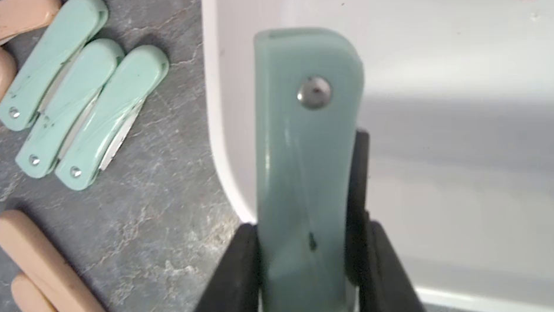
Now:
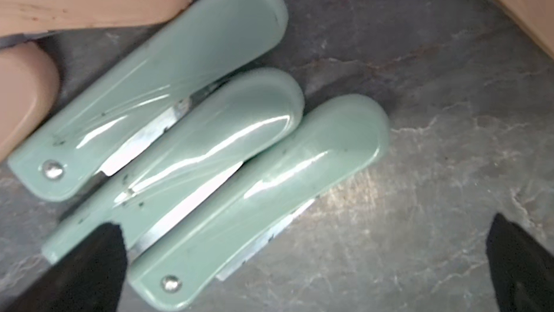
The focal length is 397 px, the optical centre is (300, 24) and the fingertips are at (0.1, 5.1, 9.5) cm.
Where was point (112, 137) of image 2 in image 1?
[36, 89]
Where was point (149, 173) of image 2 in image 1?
[53, 106]
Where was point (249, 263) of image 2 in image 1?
[118, 159]
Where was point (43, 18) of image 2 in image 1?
out of view
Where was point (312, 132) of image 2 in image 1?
[122, 69]
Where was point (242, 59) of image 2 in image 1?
[84, 36]
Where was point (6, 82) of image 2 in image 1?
out of view
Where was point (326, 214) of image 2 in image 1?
[153, 123]
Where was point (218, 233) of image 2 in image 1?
[90, 136]
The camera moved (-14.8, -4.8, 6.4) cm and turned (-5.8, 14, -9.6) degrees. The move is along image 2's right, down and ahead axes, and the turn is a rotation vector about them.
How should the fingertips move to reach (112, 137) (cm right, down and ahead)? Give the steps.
In image 1: (36, 89)
Lens distortion: small
With the camera's turn undone = (36, 89) rotated by (5.8, -14, 9.6) degrees = (-138, -6)
Shift in x = -138 − 112 = -250 px
Pixels from centre = -138 − 300 = -438 px
Depth = (focal length × move right − pixels from centre × move ahead) ÷ shift = (397 × (-14.8) − (-438) × 6.4) ÷ (-250) = (-5875.6 − (-2803.2)) ÷ (-250) = -3072.4 ÷ (-250) = 12.3 cm
Right of the camera ≈ -5.8 cm
Down from the camera ≈ 3.3 cm
From the fingertips = (right, down, depth) − fingertips = (-5.8, 3.3, 12.3) − (0.1, 5.1, 9.5) = (-5.9, -1.8, 2.8) cm
Between the fingers? no
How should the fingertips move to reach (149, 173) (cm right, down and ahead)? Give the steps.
In image 1: (53, 106)
Lens distortion: small
With the camera's turn undone = (53, 106) rotated by (5.8, -14, 9.6) degrees = (-115, 18)
Shift in x = -115 − 149 = -264 px
Pixels from centre = -115 − 300 = -415 px
Depth = (focal length × move right − pixels from centre × move ahead) ÷ shift = (397 × (-14.8) − (-415) × 6.4) ÷ (-264) = (-5875.6 − (-2656)) ÷ (-264) = -3219.6 ÷ (-264) = 12.2 cm
Right of the camera ≈ -4.7 cm
Down from the camera ≈ 4.3 cm
From the fingertips = (right, down, depth) − fingertips = (-4.7, 4.3, 12.2) − (0.1, 5.1, 9.5) = (-4.8, -0.8, 2.7) cm
Between the fingers? no
